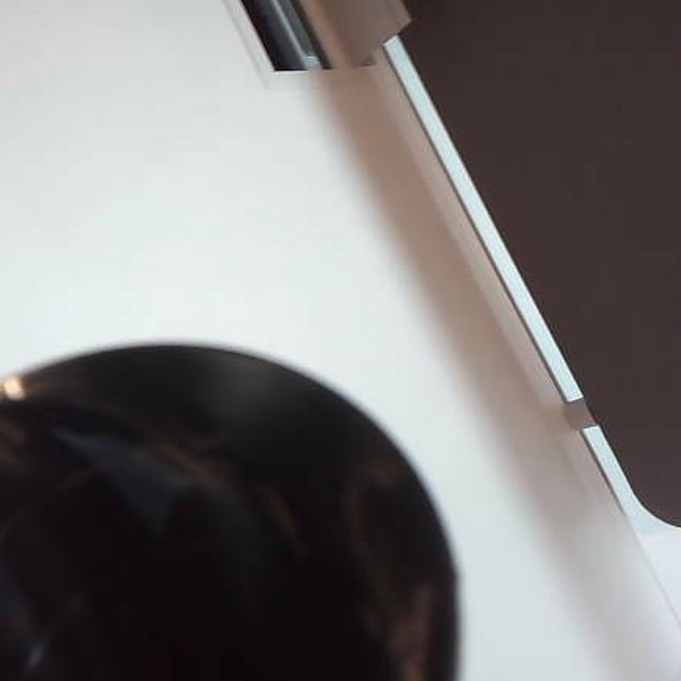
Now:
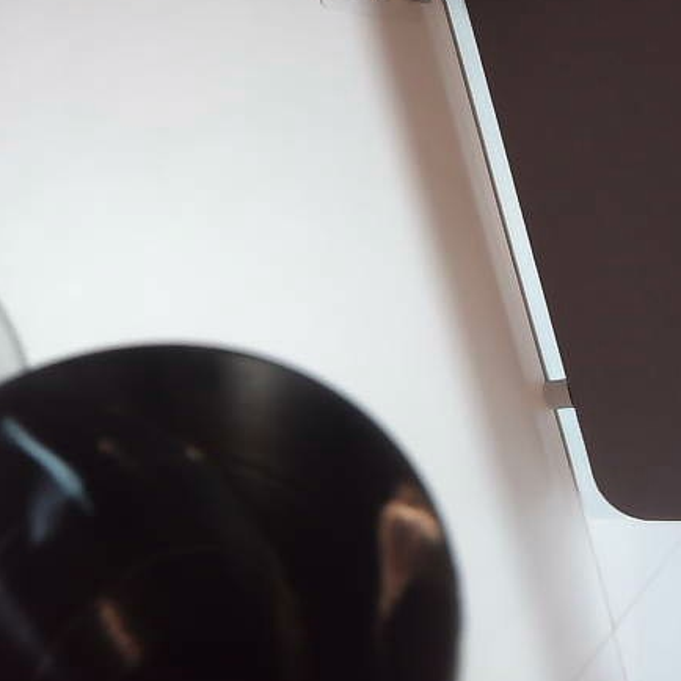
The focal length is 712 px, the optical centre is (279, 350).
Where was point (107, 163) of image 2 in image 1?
[78, 271]
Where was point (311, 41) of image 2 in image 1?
[263, 123]
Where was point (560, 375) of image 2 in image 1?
[576, 392]
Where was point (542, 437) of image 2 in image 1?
[573, 463]
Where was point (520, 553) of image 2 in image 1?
[571, 585]
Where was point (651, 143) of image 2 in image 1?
[611, 154]
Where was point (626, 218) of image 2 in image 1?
[604, 230]
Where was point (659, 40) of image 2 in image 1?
[596, 56]
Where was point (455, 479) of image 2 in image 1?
[485, 518]
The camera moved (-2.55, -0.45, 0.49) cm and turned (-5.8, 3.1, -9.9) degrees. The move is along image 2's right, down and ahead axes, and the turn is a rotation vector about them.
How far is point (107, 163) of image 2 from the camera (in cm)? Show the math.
Match in image 1: (78, 271)
Lens distortion: small
Corrected for the turn = (78, 271) rotated by (5.8, -3.1, 9.9) degrees = (55, 157)
Parallax in x = 55 − 107 = -52 px
Pixels from centre = 55 − 279 = -224 px
Depth = (focal length × move right − pixels from centre × move ahead) / parallax = (712 × (-2.55) − (-224) × 0.49) / (-52) = (-1815.6 − (-109.76)) / (-52) = -1705.84 / (-52) = 32.8 cm
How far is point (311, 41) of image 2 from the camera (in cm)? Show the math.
Match in image 1: (263, 123)
Lens distortion: small
Corrected for the turn = (263, 123) rotated by (5.8, -3.1, 9.9) degrees = (270, 38)
Parallax in x = 270 − 311 = -41 px
Pixels from centre = 270 − 279 = -9 px
Depth = (focal length × move right − pixels from centre × move ahead) / parallax = (712 × (-2.55) − (-9) × 0.49) / (-41) = (-1815.6 − (-4.41)) / (-41) = -1811.19 / (-41) = 44.2 cm
